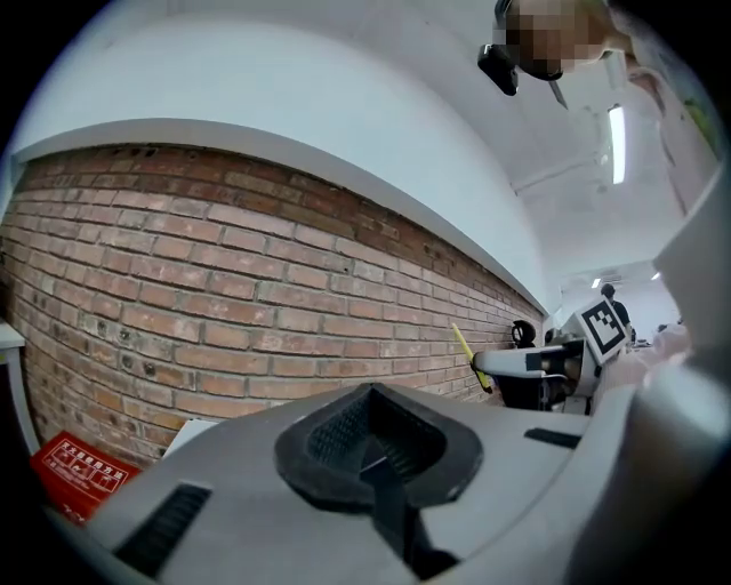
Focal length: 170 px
**Question:** whats closer to the camera the spot at pixel (466, 215) or the spot at pixel (271, 171)
**Answer:** The spot at pixel (271, 171) is closer.

**Question:** What's the z-distance of the spot at pixel (470, 397) from the camera, in centimetres?
**Answer:** It's about 75.7 centimetres away.

**Question:** Give me the depth of the spot at pixel (308, 303). (Unit: centimetres)
**Answer:** I'd say 43.6 centimetres.

**Question:** how far away is the spot at pixel (375, 146) from the camera in this shot
(Unit: centimetres)
**Answer:** It's 43.8 centimetres away.

**Question:** Camera-wise, the spot at pixel (283, 397) or the spot at pixel (345, 362), which is closer?
**Answer:** Closer: the spot at pixel (283, 397)

**Question:** Estimate how far the spot at pixel (271, 171) lies from the spot at pixel (345, 362) in the physical scene. (Unit: centimetres)
**Answer:** Looks like 60.5 centimetres.

